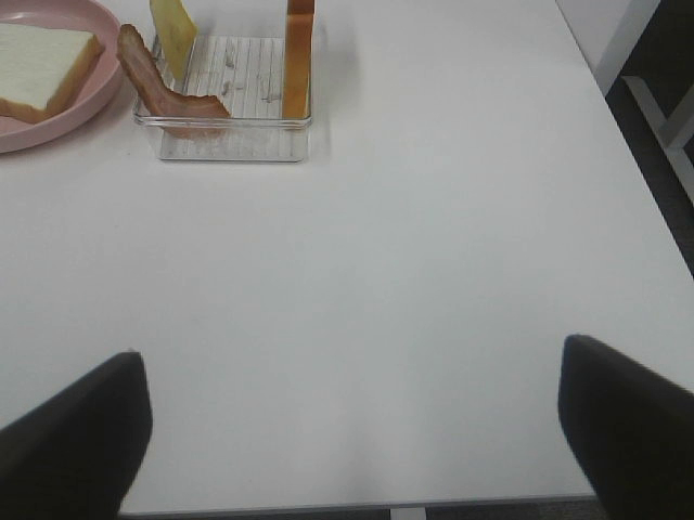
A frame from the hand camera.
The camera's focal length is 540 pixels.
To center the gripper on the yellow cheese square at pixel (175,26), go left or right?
The answer is left.
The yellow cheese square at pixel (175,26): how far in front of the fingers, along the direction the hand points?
41.7 cm forward.
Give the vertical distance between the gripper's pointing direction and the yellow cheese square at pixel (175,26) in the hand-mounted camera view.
Looks like 7.7 cm up.
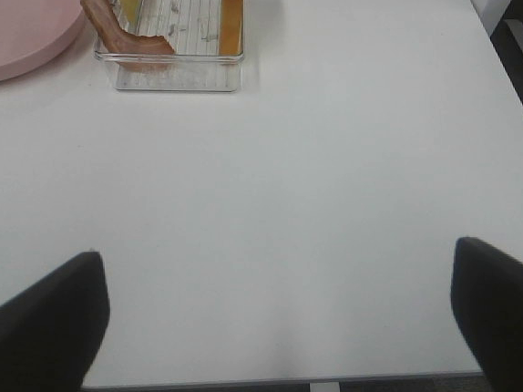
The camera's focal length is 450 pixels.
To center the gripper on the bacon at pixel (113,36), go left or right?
The answer is left.
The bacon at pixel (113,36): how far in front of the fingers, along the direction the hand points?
33.8 cm forward.
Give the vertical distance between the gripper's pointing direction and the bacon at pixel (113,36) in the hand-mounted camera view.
Looks like 2.6 cm up.
